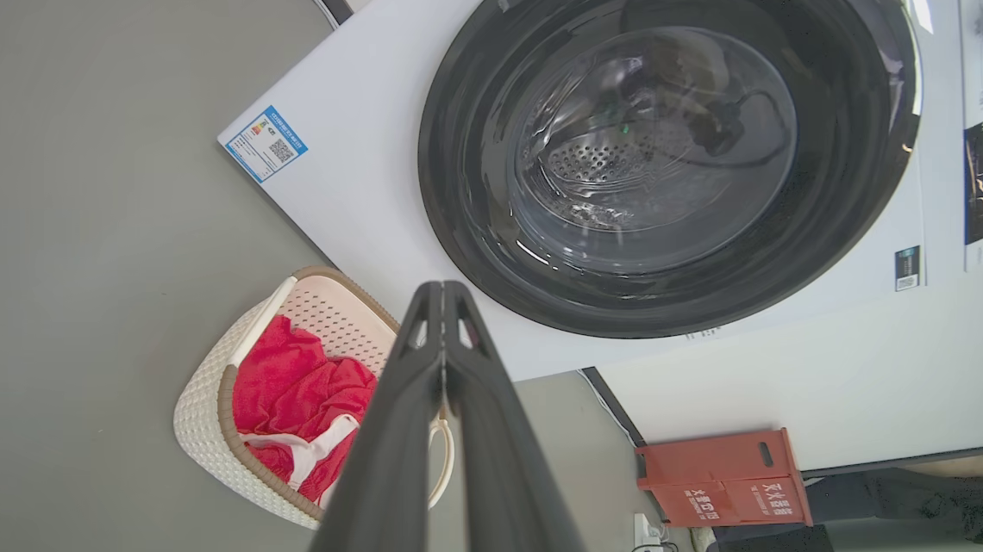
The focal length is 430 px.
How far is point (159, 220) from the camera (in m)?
0.513
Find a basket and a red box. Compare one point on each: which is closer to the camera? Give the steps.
Basket: pixel (316, 298), depth ≈ 54.8 cm
Red box: pixel (723, 481), depth ≈ 153.9 cm
Comparison: 54.8 < 153.9
Closer to the camera: basket
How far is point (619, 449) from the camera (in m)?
1.670
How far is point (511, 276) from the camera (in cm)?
60.1
